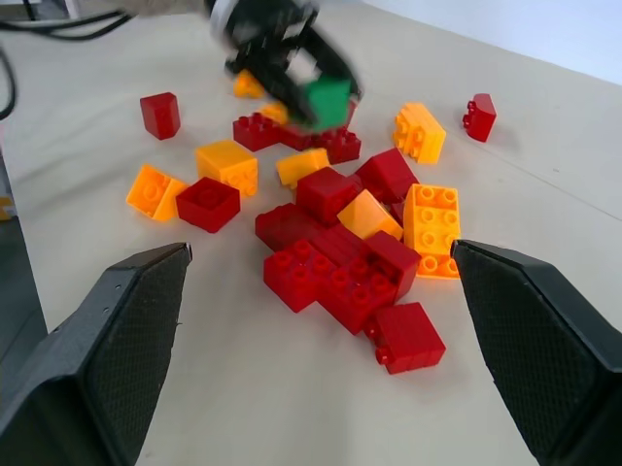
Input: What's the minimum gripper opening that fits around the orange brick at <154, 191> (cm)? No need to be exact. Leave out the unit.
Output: 3
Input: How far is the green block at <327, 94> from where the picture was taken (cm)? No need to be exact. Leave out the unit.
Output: 28
